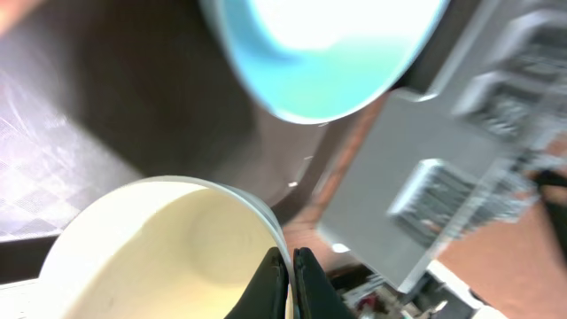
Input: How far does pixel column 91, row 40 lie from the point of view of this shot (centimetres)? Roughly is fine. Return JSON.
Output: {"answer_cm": 11}
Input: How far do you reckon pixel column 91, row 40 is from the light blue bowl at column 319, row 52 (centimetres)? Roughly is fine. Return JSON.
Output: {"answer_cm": 11}
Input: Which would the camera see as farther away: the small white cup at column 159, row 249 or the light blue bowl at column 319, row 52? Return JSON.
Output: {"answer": "light blue bowl"}
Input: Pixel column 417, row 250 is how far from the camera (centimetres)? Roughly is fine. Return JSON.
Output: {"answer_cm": 23}
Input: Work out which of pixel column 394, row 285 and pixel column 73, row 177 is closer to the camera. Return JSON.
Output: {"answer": "pixel column 73, row 177"}
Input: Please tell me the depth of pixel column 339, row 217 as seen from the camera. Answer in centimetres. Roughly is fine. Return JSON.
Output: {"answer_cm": 28}
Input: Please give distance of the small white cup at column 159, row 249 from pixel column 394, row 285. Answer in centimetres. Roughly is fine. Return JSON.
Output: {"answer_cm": 20}
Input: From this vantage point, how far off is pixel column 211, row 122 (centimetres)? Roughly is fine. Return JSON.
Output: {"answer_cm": 16}
